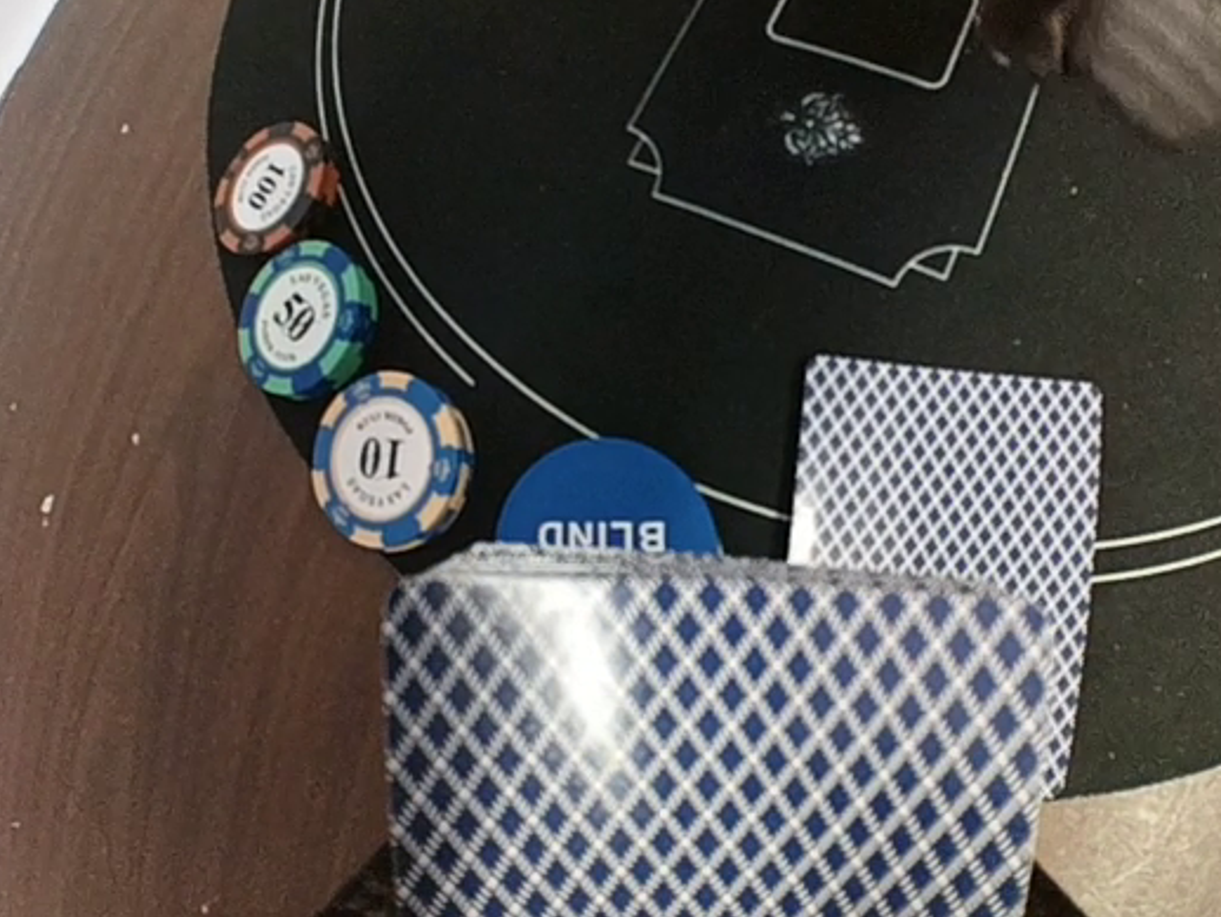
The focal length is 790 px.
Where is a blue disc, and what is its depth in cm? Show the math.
Location: (606, 493)
Edges: (511, 491), (704, 497)
Span in pixels = √((704 - 511)² + (497 - 491)²) = 193 px
Actual span ≈ 4.2 cm
Distance from the camera = focal length · actual span / span in pixels = 790 · 4.2 / 193 = 17.2 cm
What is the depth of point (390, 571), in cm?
17.8
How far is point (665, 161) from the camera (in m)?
0.178
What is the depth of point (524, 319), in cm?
17.8
